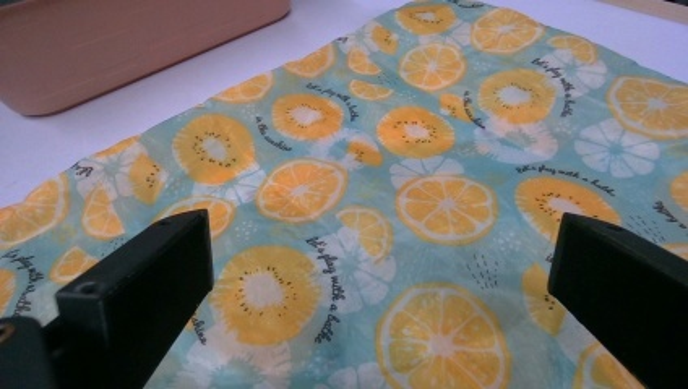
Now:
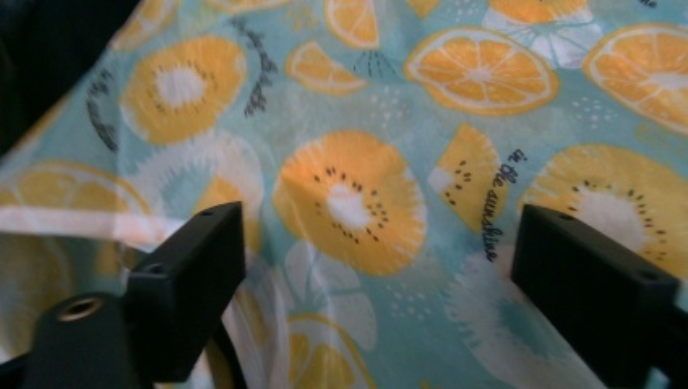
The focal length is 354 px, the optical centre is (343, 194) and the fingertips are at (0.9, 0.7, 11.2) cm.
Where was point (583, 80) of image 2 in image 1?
[255, 206]
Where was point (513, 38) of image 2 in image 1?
[213, 195]
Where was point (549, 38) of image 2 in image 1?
[234, 187]
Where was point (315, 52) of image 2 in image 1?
[77, 252]
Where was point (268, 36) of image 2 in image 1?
[36, 255]
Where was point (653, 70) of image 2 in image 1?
[294, 186]
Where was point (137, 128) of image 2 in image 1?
out of view
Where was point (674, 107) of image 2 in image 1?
[300, 206]
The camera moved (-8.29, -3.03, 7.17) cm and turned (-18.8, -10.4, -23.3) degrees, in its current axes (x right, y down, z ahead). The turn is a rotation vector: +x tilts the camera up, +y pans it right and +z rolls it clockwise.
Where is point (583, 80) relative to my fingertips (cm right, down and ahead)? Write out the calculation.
Match in image 1: (255, 206)
Lens distortion: small
Corrected for the turn = (255, 206) rotated by (18.8, 10.4, 23.3) degrees = (343, 66)
Disparity in x = 343 - 583 = -240 px
Pixels from centre = 343 - 343 = 0 px
Depth = (focal length * move right - pixels from centre * move ahead) / disparity = (354 * (-8.29) - 0 * 7.17) / (-240) = (-2934.66 - 0) / (-240) = -2934.66 / (-240) = 12.2 cm
Right of the camera = (x - centre x) * depth / focal length = (583 - 343) * 12.2 / 354 = 8.3 cm
Down from the camera = (y - centre y) * depth / focal length = (80 - 194) * 12.2 / 354 = -3.9 cm
Offset = (right, down, depth) - fingertips = (8.3, -3.9, 12.2) - (0.9, 0.7, 11.2) = (7.4, -4.6, 1.0) cm
Would the fingertips close on that exact spot? no
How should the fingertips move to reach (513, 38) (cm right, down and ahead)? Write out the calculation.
Match in image 1: (213, 195)
Lens distortion: small
Corrected for the turn = (213, 195) rotated by (18.8, 10.4, 23.3) degrees = (308, 39)
Disparity in x = 308 - 513 = -205 px
Pixels from centre = 308 - 343 = -35 px
Depth = (focal length * move right - pixels from centre * move ahead) / disparity = (354 * (-8.29) - (-35) * 7.17) / (-205) = (-2934.66 - (-250.95)) / (-205) = -2683.71 / (-205) = 13.1 cm
Right of the camera = (x - centre x) * depth / focal length = (513 - 343) * 13.1 / 354 = 6.3 cm
Down from the camera = (y - centre y) * depth / focal length = (38 - 194) * 13.1 / 354 = -5.8 cm
Offset = (right, down, depth) - fingertips = (6.3, -5.8, 13.1) - (0.9, 0.7, 11.2) = (5.4, -6.5, 1.9) cm
Would the fingertips close on that exact spot? no
